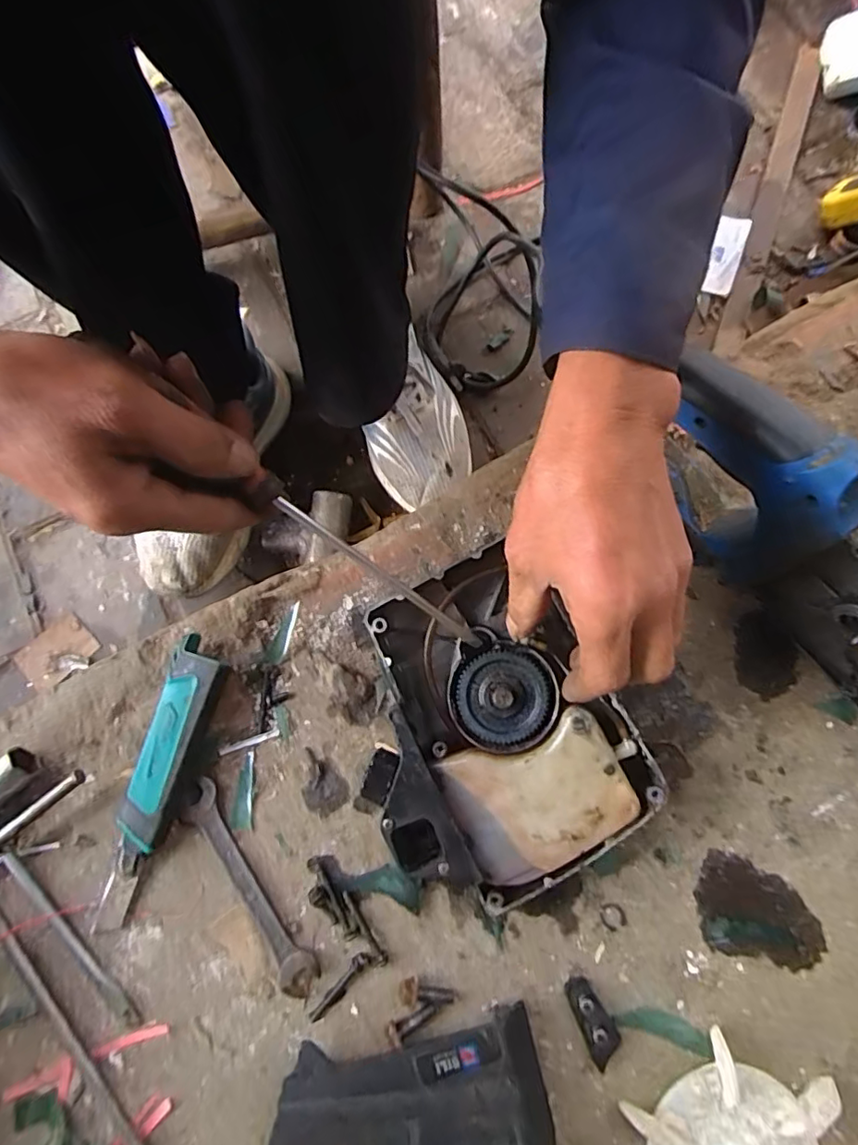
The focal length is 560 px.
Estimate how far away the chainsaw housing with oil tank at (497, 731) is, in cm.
35.1
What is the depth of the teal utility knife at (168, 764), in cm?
35.9
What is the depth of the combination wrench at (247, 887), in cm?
35.4
